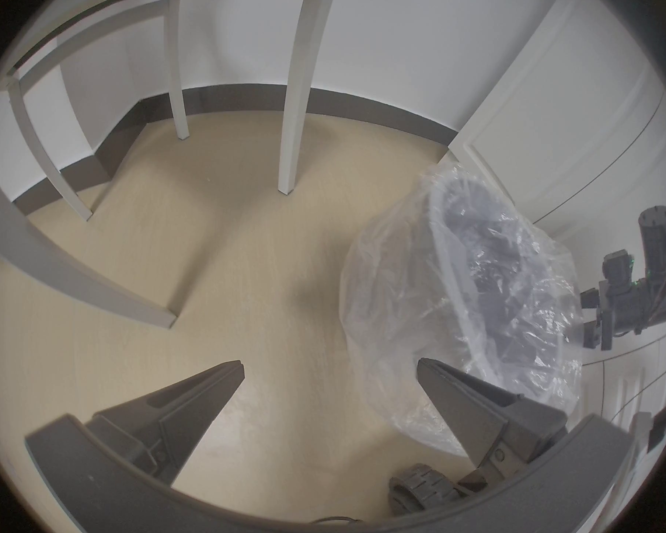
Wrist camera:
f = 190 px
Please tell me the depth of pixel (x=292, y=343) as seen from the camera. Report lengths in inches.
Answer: That's 10.9 in.
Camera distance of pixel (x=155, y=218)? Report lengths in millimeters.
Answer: Pixel (x=155, y=218) sits about 284 mm away.
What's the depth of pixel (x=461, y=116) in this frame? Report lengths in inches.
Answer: Estimated at 24.7 in.
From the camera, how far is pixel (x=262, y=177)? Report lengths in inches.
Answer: The depth is 15.3 in.
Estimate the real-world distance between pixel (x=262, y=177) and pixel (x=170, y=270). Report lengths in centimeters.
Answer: Best guess: 27.1 cm.
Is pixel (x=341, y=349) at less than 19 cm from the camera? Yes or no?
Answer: no
